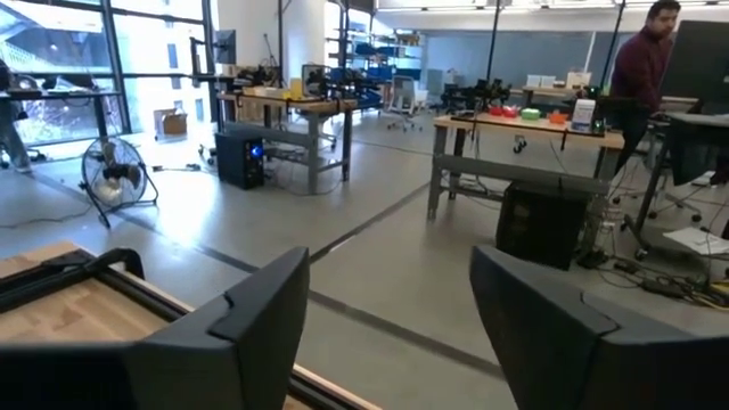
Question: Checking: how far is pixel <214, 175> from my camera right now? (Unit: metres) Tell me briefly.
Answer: Seen from the camera, pixel <214, 175> lies at a depth of 3.763 metres.

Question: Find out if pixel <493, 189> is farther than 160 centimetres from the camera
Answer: Yes

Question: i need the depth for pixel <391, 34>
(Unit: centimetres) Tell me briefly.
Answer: Pixel <391, 34> lies at roughly 517.7 centimetres from the camera.

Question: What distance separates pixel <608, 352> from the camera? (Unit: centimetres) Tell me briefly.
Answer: Along the camera's viewing axis, pixel <608, 352> is 5.6 centimetres out.

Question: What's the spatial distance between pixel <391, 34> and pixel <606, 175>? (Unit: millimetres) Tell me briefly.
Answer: Pixel <391, 34> and pixel <606, 175> are 3680 millimetres apart.

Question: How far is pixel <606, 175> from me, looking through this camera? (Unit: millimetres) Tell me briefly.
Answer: Pixel <606, 175> has a depth from the camera of 2509 millimetres.

